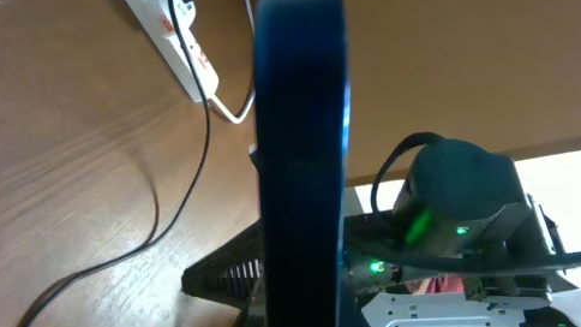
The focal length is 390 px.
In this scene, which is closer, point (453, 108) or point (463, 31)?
point (463, 31)

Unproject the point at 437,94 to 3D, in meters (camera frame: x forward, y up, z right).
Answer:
(0.860, 0.156, 0.331)

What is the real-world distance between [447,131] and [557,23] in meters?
0.302

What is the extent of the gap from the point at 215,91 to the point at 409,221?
0.462 meters

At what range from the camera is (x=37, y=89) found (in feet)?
1.192

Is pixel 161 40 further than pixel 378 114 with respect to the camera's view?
No

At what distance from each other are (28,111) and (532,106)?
0.882 m

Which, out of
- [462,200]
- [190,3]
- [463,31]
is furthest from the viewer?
[463,31]

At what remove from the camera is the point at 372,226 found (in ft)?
0.925

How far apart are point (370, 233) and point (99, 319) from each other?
0.886 feet

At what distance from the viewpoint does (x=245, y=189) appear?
0.653m

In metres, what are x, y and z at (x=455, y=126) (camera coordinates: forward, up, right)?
(0.875, 0.084, 0.378)

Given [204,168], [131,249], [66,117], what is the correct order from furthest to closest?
[204,168] → [131,249] → [66,117]

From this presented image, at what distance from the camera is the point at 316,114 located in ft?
0.169

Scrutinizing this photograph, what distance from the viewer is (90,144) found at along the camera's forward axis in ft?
1.322

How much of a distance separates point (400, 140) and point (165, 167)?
23.99 inches

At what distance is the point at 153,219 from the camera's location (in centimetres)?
45.8

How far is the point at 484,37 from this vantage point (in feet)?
2.580

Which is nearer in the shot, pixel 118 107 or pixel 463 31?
pixel 118 107

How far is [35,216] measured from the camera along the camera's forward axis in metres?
0.339

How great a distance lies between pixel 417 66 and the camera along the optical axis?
851 millimetres

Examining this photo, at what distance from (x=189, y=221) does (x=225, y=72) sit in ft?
0.925

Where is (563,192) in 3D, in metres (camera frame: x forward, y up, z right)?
(2.487, -0.194, 1.797)
